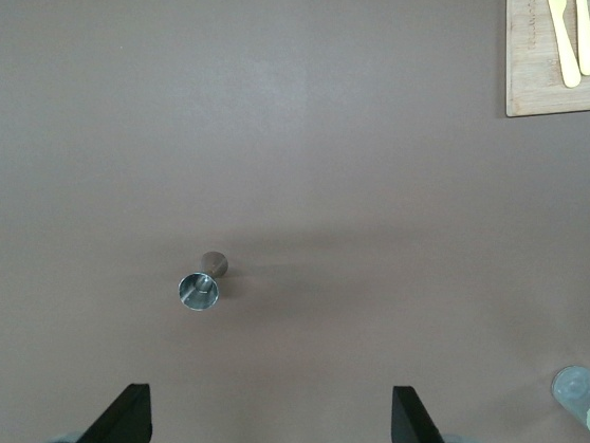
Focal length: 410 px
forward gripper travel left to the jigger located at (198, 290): 34.1 centimetres
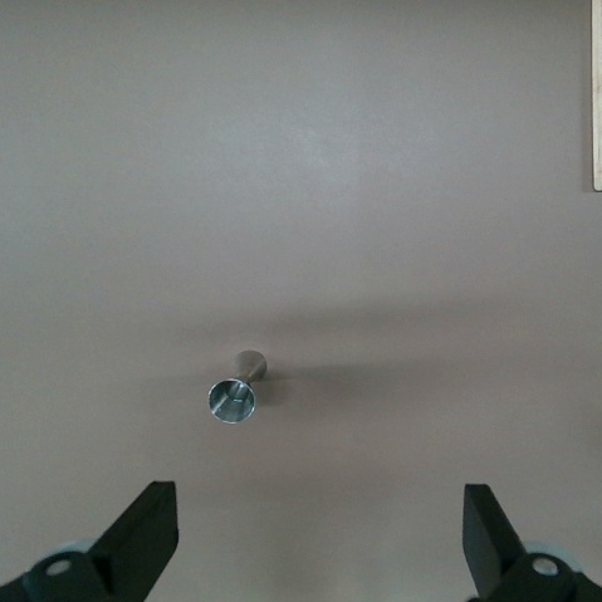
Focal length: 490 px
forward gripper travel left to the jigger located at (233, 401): 34.1 centimetres
